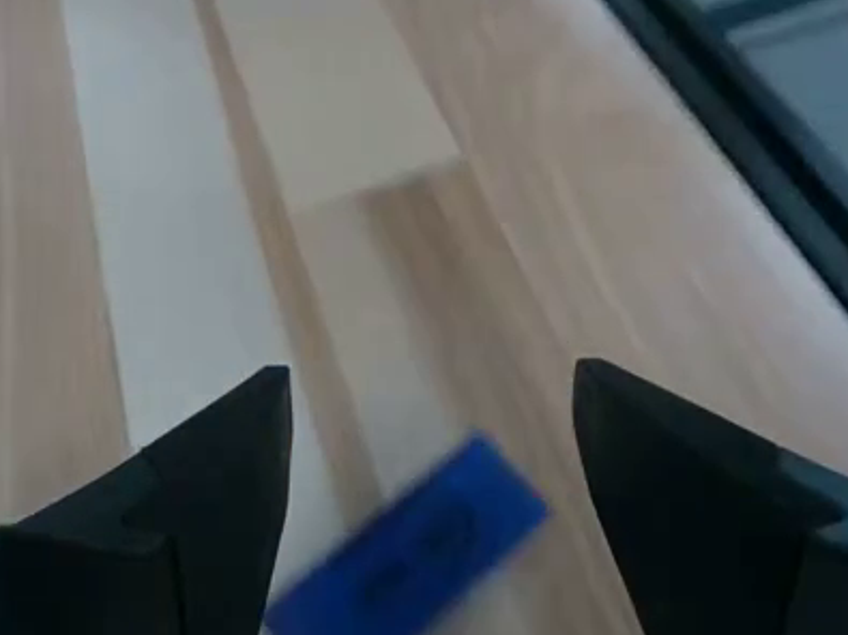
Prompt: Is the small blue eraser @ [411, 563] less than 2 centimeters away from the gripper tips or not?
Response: no

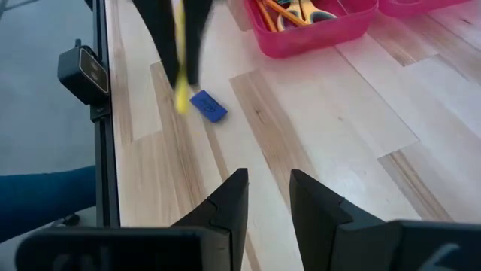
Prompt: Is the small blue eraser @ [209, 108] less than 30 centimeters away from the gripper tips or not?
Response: yes

